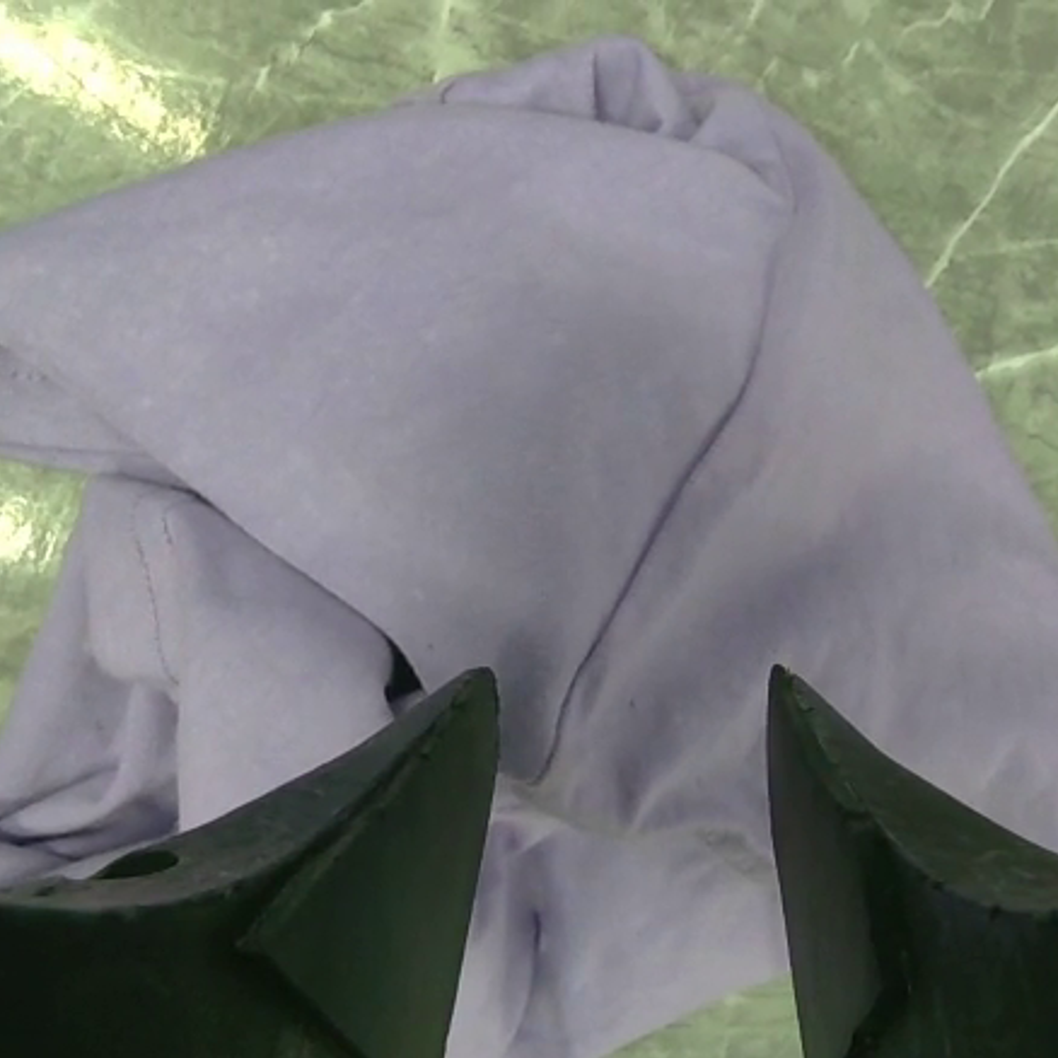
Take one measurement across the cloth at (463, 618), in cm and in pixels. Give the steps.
Actual span ≈ 21.8 cm
Edge pixels: (307, 131), (604, 1053)
Apparent span = √((604 - 307)² + (1053 - 131)²) = 969 px
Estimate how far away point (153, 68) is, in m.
0.175
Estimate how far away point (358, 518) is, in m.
0.166
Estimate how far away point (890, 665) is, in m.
0.210
